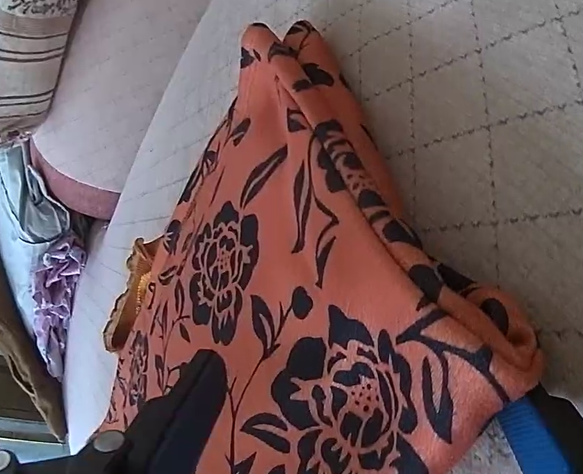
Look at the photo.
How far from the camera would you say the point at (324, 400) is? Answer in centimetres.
That's 13.4 cm.

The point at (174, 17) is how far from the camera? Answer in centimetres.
57.3 cm from the camera.

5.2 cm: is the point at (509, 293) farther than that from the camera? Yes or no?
Yes

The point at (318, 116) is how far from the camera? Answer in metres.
It's about 0.166 m away.

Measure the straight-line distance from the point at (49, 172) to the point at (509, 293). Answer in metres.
That's roughly 0.815 m.

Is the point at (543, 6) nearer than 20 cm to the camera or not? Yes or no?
Yes

